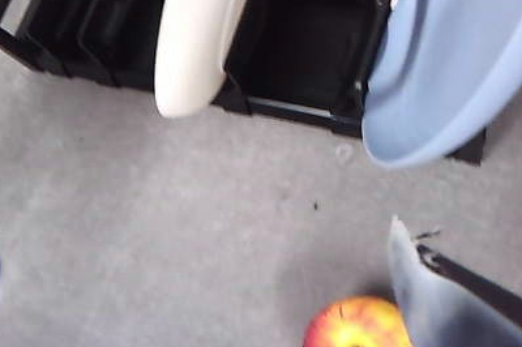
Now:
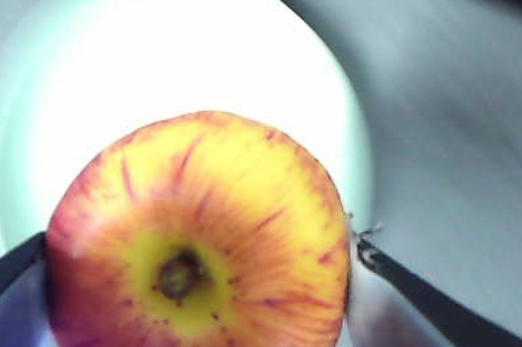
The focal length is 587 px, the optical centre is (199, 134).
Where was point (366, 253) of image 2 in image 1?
on the gripper
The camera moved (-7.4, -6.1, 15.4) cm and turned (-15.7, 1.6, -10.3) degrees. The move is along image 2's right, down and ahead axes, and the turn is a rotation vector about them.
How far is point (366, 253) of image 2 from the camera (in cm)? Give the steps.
Match in image 1: it moves with the camera, so can't triangulate
Estimated depth ≈ 12.2 cm
